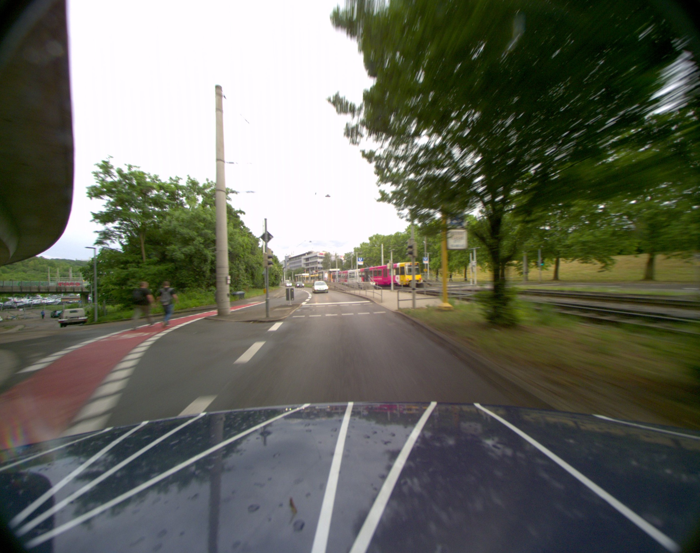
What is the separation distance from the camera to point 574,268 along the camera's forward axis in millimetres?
47369

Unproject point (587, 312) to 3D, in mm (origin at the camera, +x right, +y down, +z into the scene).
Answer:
(8619, 1189, 8957)

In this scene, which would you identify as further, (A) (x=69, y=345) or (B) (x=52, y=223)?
(B) (x=52, y=223)

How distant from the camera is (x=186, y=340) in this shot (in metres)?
7.57

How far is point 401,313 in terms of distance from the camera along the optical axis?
9846mm

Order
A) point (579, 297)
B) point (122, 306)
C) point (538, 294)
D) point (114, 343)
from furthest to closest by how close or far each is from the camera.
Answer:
point (122, 306) → point (538, 294) → point (579, 297) → point (114, 343)

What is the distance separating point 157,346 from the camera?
276 inches

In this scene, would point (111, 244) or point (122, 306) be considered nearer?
point (111, 244)

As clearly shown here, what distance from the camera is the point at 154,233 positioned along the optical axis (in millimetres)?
23677

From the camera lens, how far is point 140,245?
25533 millimetres

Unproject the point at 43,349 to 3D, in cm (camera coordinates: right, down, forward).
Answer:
(-924, 209, 739)

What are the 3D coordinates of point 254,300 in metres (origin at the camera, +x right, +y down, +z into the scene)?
(-8.80, 1.93, 22.26)

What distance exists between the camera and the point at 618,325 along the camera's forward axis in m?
7.60

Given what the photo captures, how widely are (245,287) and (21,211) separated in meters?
21.5

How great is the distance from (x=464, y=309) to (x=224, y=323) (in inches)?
401

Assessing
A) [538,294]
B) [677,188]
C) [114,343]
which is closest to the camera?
[677,188]

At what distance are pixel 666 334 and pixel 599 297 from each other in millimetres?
10299

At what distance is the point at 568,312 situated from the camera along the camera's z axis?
973 cm

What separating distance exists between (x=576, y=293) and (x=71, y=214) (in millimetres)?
44220

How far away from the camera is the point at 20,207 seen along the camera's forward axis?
71.4ft

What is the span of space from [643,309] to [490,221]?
373 inches

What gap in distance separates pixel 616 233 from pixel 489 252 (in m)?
31.6
